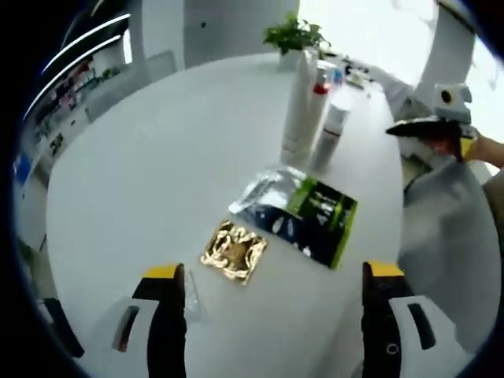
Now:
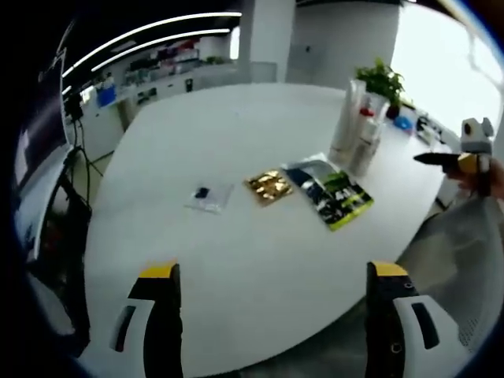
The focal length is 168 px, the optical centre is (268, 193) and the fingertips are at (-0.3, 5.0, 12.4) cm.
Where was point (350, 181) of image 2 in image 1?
[322, 187]
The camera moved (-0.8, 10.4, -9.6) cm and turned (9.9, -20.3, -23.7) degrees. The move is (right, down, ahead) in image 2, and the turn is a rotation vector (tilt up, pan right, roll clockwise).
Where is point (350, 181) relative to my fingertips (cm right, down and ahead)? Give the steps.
Same point in image 1: (322, 187)
Lens distortion: small
Corrected for the turn = (322, 187) rotated by (-9.9, 20.3, 23.7) degrees = (391, 259)
Disparity in y = 259 - 181 = 78 px
Pixels from centre = 259 - 193 = 66 px
Depth = (focal length * move down - pixels from centre * move ahead) / disparity = (168 * 10.4 - 66 * (-9.6)) / 78 = (1747.2 - (-633.6)) / 78 = 2380.8 / 78 = 30.5 cm
Right of the camera ~ 16.3 cm
Down from the camera ~ -2.4 cm
From the fingertips = (right, down, depth) - fingertips = (16.3, -2.4, 30.5) - (-0.3, 5.0, 12.4) = (16.6, -7.4, 18.1) cm
Between the fingers? no
